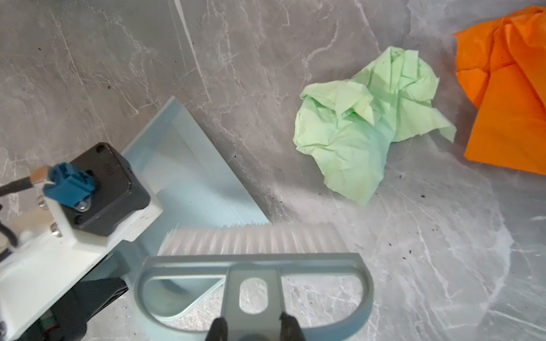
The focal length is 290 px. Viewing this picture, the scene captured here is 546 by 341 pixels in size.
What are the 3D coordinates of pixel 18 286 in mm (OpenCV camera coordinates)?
(-122, 52, 131)

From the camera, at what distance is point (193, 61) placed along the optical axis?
0.805ft

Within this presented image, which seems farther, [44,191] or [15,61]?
[15,61]

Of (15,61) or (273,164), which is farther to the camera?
(15,61)

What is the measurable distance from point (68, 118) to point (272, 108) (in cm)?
19.7

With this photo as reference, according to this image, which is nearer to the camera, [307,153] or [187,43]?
[307,153]

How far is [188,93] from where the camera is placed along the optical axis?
9.61 inches

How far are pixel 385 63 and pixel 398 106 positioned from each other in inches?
1.16

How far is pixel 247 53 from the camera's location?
23.8 cm

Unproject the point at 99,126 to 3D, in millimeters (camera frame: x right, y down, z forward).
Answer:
(-161, -38, 256)

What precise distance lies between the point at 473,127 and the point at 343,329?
6.05 inches

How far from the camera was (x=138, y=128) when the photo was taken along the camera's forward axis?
0.249 metres

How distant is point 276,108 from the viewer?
23.1cm

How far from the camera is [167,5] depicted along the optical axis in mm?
253

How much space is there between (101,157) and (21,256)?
59 mm

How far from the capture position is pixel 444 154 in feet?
0.687

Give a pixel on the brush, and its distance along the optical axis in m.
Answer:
[253, 265], 0.121 m

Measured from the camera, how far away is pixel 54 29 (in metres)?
0.272
